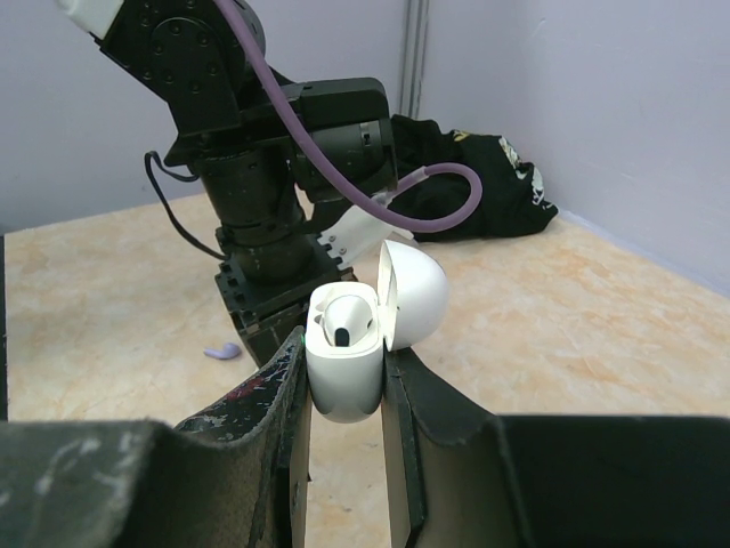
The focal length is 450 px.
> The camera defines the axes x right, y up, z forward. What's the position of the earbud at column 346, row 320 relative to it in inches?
(-0.2, -0.4, 4.5)
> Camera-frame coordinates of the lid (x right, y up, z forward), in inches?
(0.5, 0.0, 4.5)
